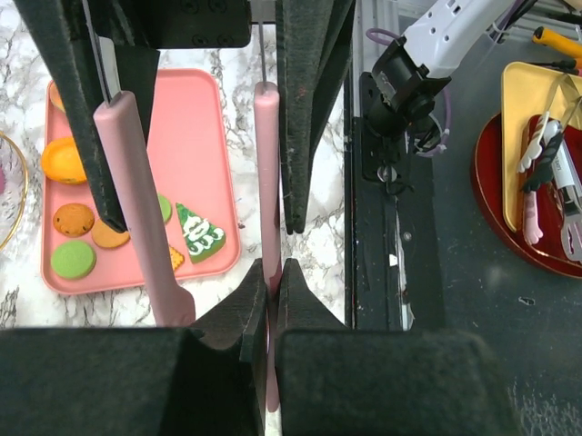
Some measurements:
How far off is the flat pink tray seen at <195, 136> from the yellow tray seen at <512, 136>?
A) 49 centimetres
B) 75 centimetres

A) 49 centimetres

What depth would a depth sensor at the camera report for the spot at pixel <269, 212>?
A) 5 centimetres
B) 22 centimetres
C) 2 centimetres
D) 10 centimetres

D) 10 centimetres

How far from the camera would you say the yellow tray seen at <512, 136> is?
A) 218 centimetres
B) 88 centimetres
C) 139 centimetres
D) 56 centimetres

D) 56 centimetres

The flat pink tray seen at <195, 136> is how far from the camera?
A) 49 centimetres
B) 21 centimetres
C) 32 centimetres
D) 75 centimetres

A) 49 centimetres

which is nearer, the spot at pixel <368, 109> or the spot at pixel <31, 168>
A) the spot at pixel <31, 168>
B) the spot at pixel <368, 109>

A) the spot at pixel <31, 168>

